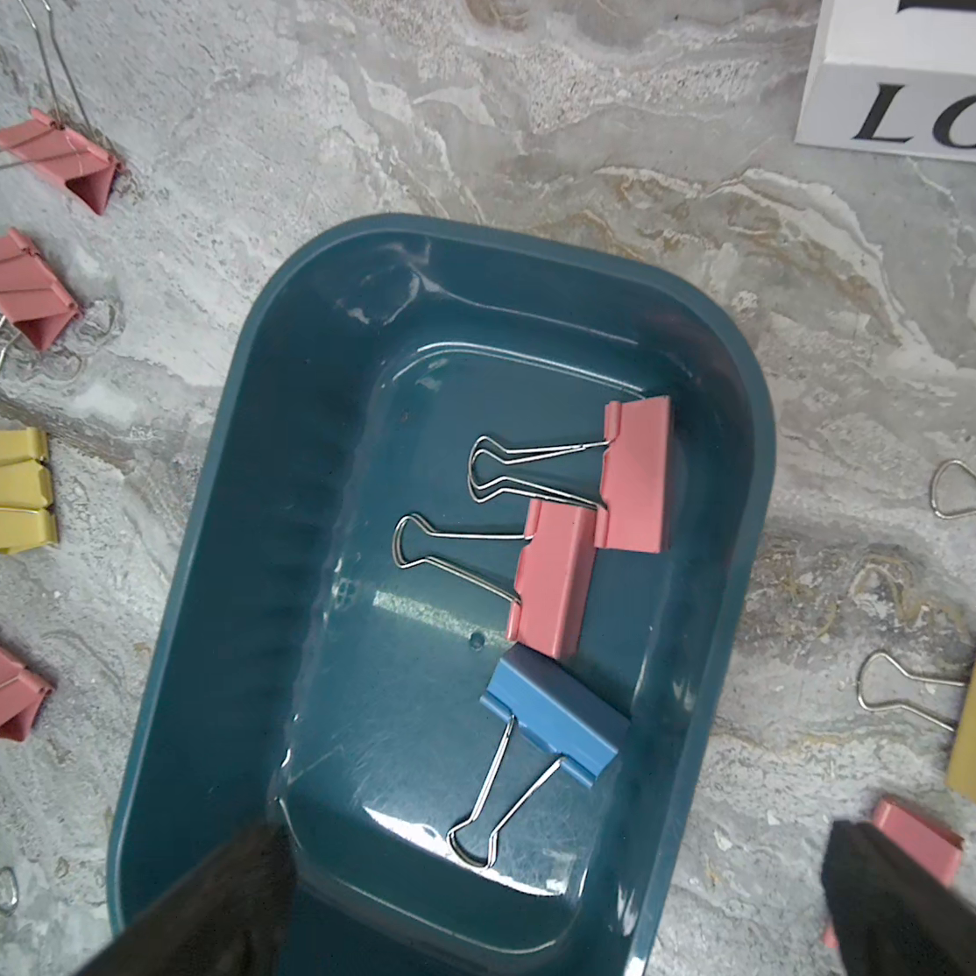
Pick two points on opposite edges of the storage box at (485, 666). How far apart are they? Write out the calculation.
Actual size ≈ 16.5 cm
Edges: (171, 585), (712, 725)
Size in pixels = √((712 - 171)² + (725 - 585)²) = 559 px
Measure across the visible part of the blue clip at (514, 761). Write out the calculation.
Actual size ≈ 8.3 cm
Edges: (449, 846), (578, 681)
Size in pixels = √((578 - 449)² + (846 - 681)²) = 209 px
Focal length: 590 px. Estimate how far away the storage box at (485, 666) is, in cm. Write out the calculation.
Distance from the camera = focal length × actual size / size in pixels = 590 × 16.5 / 559 = 17.4 cm
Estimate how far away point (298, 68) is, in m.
0.26
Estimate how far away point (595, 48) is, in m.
0.24
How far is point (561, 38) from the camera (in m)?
0.24
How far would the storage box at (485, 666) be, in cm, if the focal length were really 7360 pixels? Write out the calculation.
Distance from the camera = focal length × actual size / size in pixels = 7360 × 16.5 / 559 = 217.2 cm
